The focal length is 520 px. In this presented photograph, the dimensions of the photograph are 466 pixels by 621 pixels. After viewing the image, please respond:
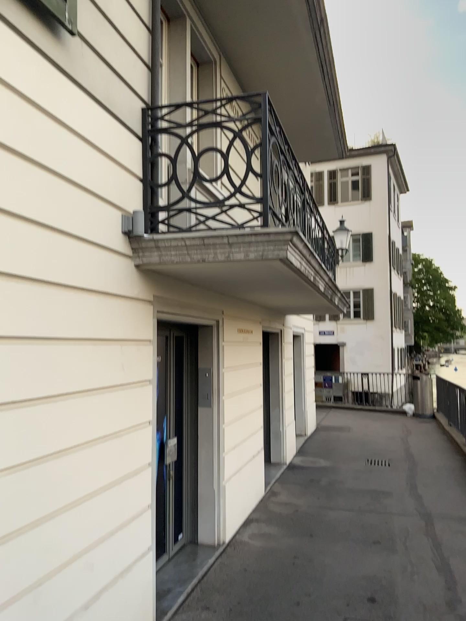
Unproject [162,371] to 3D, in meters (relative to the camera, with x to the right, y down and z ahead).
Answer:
(-0.66, 0.58, 4.78)

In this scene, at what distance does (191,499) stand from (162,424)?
2.63ft

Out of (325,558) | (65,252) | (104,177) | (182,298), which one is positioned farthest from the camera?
(325,558)

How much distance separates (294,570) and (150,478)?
1.81m

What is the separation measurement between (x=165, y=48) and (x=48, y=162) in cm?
268

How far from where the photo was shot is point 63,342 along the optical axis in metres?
2.57

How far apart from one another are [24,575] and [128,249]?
1.86m

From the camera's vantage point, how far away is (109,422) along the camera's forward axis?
118 inches

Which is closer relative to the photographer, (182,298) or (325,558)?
(182,298)

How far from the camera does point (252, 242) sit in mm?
3119

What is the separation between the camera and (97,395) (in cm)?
288

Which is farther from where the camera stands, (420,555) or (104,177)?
(420,555)

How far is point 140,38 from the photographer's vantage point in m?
3.50

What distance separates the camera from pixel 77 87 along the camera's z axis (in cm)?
276

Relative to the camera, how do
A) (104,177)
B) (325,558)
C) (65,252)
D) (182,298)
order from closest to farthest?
(65,252) < (104,177) < (182,298) < (325,558)

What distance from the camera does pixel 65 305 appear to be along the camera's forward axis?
2600mm

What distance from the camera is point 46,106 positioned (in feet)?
8.14

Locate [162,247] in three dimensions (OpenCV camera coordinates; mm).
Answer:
(-442, -380, 3207)

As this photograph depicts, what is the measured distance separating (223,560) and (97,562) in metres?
2.05

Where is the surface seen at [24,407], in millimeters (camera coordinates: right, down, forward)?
(-922, 435, 2277)

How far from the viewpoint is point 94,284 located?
2871 mm

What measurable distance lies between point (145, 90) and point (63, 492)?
8.56 feet
